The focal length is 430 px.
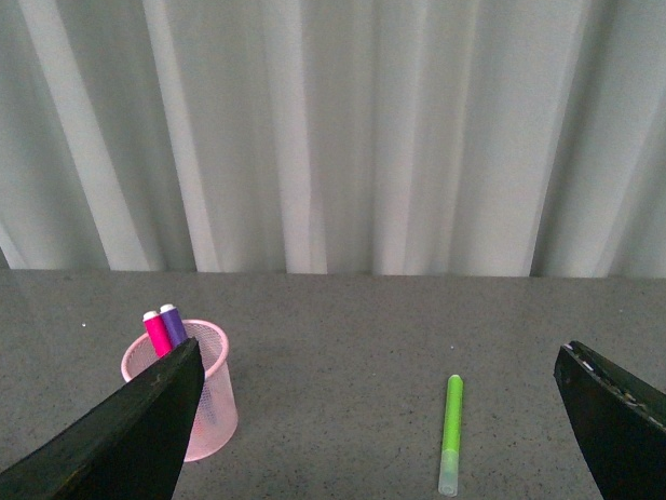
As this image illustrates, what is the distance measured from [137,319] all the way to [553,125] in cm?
59.0

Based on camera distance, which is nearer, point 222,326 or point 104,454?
point 104,454

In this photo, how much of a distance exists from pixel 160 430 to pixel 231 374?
423 millimetres

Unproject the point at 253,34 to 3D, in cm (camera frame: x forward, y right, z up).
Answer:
(55.5, -10.3, 27.8)

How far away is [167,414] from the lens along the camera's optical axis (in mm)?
83

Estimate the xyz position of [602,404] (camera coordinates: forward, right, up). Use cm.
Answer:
(8.2, 5.3, -3.0)

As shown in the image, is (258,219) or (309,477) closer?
(309,477)

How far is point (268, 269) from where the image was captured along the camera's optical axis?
74.0 centimetres

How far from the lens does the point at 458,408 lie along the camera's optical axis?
1.363 feet

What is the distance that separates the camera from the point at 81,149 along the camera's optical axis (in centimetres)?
58.8

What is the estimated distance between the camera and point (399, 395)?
17.58 inches

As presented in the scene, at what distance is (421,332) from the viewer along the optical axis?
53.6 centimetres

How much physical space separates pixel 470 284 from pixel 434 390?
22.2cm

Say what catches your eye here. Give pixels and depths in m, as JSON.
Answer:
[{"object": "green marker", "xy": [452, 433], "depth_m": 0.389}]

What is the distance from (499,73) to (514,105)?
1.68 inches

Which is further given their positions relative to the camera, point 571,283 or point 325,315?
point 571,283

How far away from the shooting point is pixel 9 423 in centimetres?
43.1

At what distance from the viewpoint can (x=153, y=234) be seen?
0.682 meters
